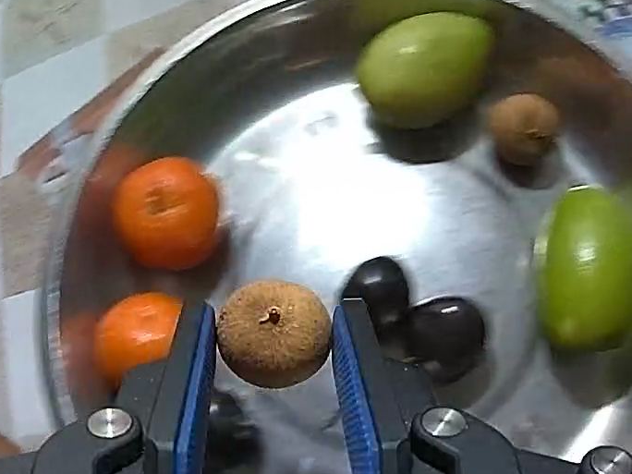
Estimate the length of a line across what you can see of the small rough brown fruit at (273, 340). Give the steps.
Physical size ≈ 2.4 cm
Endpoints: (273, 279), (273, 389)
Apparent size = 389 - 279 = 110 px
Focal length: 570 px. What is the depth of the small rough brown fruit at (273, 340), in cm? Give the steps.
Depth = focal length * physical size / apparent size = 570 * 2.4 / 110 = 12.4 cm
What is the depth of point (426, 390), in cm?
9.0
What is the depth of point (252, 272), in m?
0.208
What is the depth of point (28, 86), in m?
0.278
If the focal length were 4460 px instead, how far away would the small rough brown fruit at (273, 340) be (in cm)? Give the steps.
Depth = focal length * physical size / apparent size = 4460 * 2.4 / 110 = 97.3 cm
